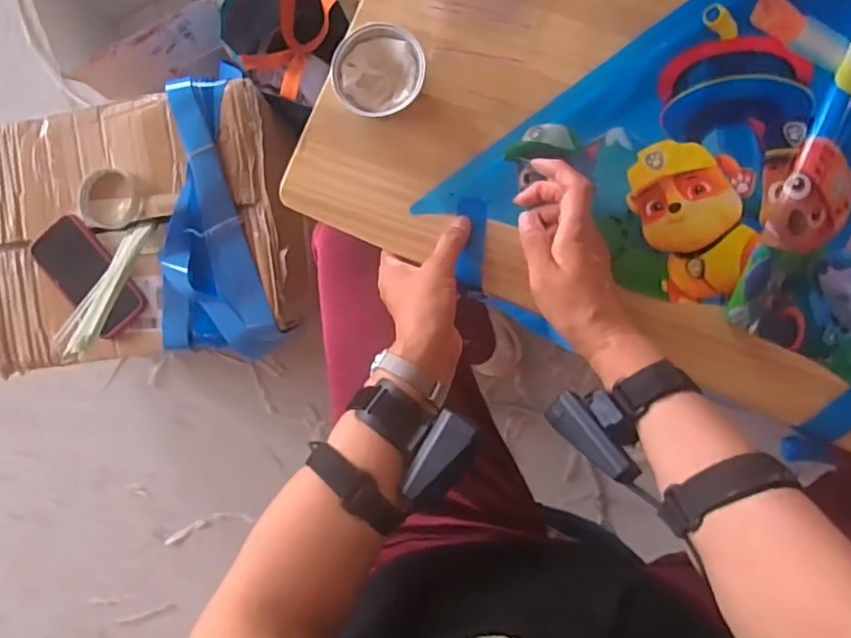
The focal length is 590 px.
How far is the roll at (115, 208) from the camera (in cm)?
80.1
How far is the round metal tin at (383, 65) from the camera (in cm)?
53.9
